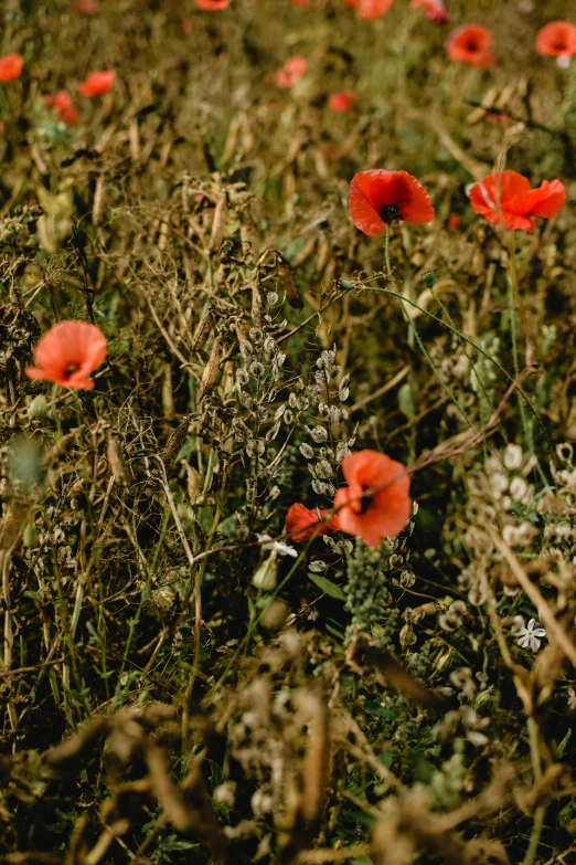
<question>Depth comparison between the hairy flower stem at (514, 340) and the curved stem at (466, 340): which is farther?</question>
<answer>The hairy flower stem</answer>
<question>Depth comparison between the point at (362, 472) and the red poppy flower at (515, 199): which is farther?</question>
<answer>The red poppy flower at (515, 199)</answer>
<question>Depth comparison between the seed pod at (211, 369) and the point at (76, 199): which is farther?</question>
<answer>The point at (76, 199)</answer>
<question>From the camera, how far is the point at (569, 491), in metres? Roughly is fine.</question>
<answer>Roughly 0.71 metres</answer>
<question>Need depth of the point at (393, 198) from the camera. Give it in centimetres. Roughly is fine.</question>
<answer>Roughly 74 centimetres</answer>
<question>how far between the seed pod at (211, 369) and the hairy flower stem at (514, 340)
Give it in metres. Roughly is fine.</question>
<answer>Roughly 0.26 metres</answer>
